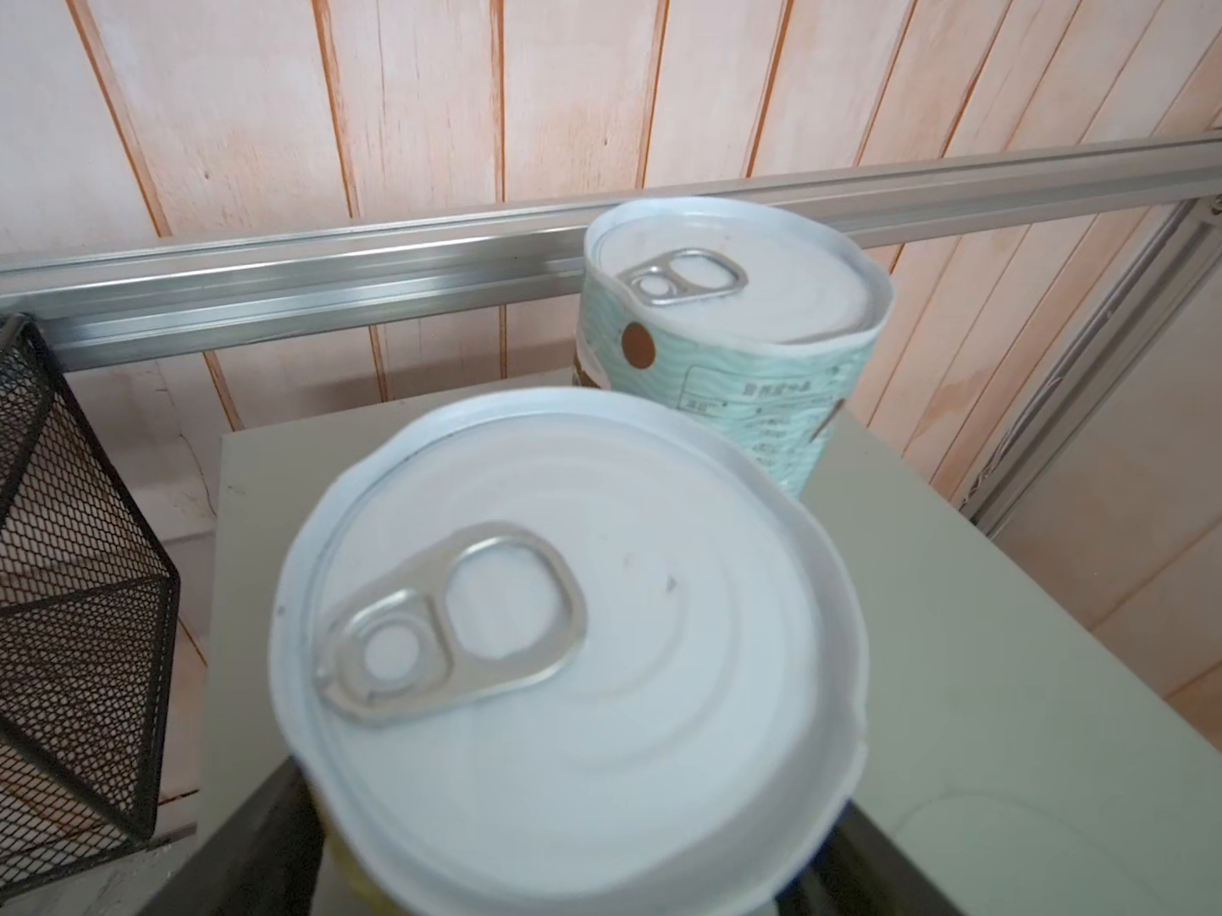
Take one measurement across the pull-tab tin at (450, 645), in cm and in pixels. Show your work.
Physical size ≈ 2.1 cm
Edges: (424, 550), (466, 701)
Apparent size = sqrt((466 - 424)^2 + (701 - 550)^2) = 157 px
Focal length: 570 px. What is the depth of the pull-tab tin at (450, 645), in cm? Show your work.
Depth = focal length * physical size / apparent size = 570 * 2.1 / 157 = 7.6 cm
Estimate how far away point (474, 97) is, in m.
0.242
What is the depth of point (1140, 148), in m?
0.364
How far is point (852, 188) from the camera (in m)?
0.292
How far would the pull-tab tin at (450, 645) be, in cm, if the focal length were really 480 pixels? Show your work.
Depth = focal length * physical size / apparent size = 480 * 2.1 / 157 = 6.4 cm
